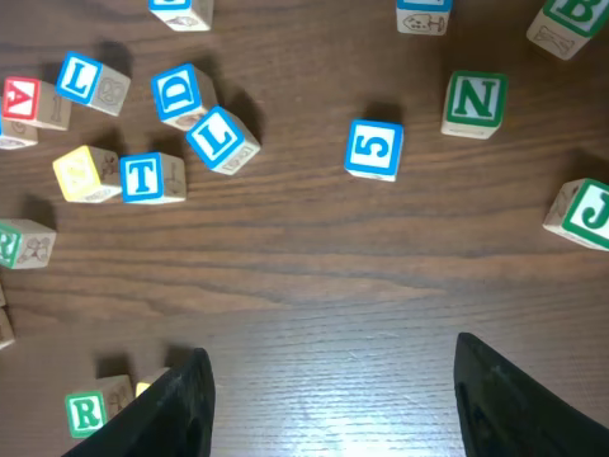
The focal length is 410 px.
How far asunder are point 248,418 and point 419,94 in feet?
0.811

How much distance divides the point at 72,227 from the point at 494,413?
0.329m

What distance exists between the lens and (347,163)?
24.0 centimetres

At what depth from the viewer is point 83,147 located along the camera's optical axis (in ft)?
0.931

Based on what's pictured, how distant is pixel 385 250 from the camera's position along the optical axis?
0.265 meters

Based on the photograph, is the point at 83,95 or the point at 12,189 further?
the point at 12,189

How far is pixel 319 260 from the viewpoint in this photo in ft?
0.904

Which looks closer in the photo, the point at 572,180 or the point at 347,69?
the point at 572,180

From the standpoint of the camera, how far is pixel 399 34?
261 mm

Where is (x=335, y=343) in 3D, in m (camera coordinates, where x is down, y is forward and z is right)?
(0.076, 0.273, 0.021)

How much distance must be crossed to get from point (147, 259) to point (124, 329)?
56 millimetres

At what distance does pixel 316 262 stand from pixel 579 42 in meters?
0.197

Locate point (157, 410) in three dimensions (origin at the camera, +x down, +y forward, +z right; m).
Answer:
(0.030, 0.068, -0.024)

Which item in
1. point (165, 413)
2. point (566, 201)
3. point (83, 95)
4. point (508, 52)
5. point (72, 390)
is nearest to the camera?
point (165, 413)

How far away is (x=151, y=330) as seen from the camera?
307mm

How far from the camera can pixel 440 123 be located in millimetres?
256

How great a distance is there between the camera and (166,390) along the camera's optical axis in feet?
0.245

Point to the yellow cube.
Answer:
(147, 380)
